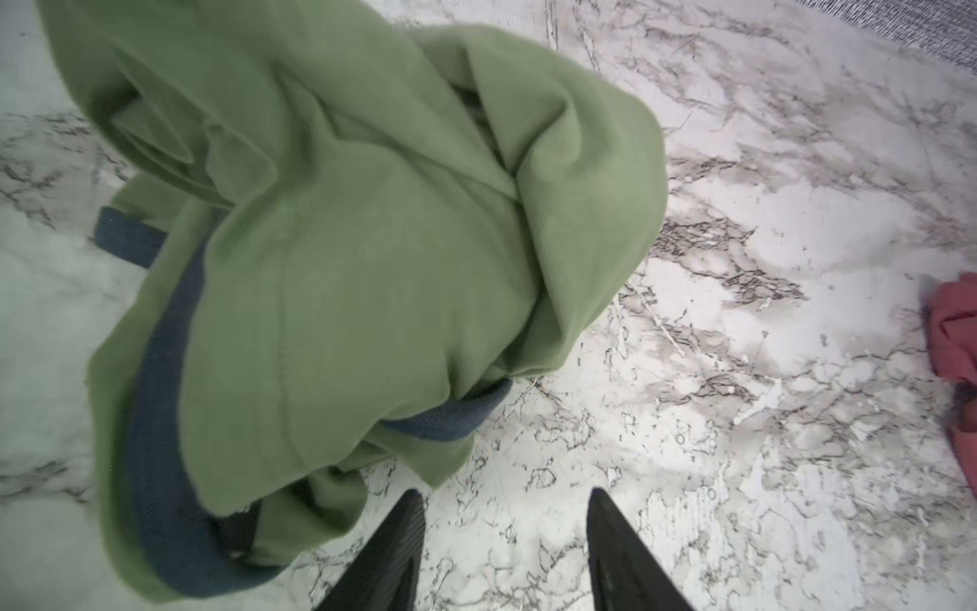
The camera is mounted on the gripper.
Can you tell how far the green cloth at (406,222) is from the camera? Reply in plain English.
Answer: It's 91mm away.
